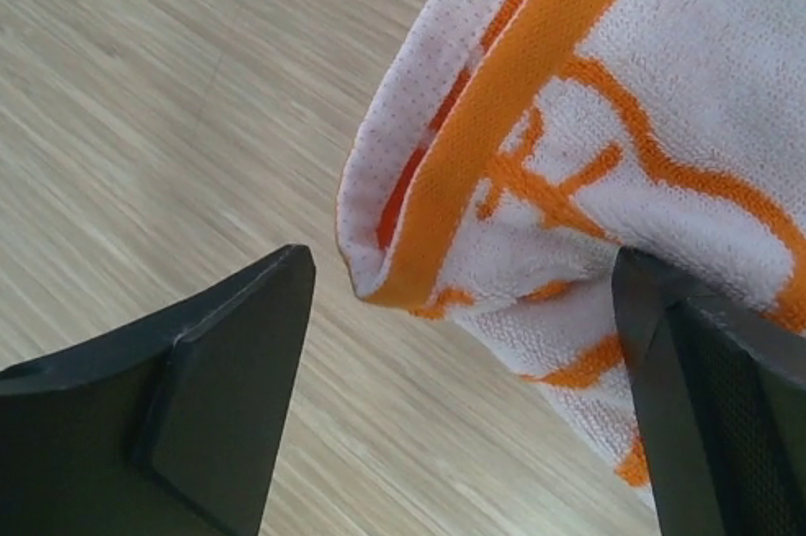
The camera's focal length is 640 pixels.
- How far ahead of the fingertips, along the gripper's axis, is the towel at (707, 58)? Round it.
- 0.02 metres
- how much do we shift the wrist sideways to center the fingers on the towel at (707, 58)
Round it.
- Right by 0.05 metres
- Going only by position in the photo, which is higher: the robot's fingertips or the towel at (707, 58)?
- The towel at (707, 58)
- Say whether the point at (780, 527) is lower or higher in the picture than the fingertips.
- Lower
